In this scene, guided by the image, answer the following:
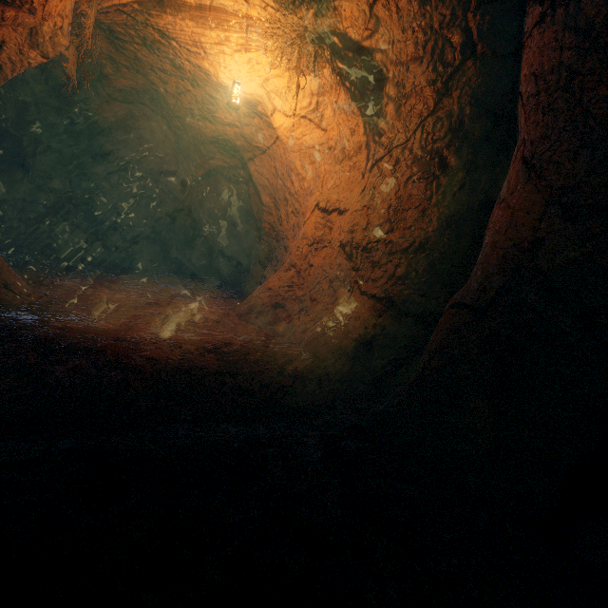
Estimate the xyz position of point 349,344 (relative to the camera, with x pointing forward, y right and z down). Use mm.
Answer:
(3559, 528, 473)

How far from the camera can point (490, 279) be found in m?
2.72

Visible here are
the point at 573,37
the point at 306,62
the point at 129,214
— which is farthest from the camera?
the point at 129,214

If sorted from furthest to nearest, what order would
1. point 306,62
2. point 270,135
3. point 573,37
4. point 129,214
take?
point 129,214 > point 270,135 > point 306,62 > point 573,37

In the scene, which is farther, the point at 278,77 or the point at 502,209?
the point at 278,77

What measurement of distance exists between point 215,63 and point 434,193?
16.5 ft

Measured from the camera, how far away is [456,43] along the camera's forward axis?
3244 mm

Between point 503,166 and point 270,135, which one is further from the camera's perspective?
point 270,135

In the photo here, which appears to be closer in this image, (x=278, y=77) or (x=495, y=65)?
(x=495, y=65)

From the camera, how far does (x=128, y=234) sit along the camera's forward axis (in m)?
9.40

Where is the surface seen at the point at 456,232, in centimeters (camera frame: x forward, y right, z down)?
(342, 172, -81)

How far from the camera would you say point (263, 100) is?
20.3ft

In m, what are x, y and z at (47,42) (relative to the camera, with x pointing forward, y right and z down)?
(4.07, -3.44, -3.50)

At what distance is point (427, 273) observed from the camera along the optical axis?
11.4 feet

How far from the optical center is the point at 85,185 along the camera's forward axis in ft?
28.5

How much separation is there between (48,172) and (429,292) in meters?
10.1

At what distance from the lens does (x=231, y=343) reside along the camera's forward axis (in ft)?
11.9

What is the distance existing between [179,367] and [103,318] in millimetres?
2154

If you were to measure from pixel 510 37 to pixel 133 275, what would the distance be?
8.36m

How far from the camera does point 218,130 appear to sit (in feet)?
25.5

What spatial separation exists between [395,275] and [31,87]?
1018 centimetres

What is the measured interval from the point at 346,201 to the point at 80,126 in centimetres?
804

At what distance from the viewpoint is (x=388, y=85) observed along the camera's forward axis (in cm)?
406
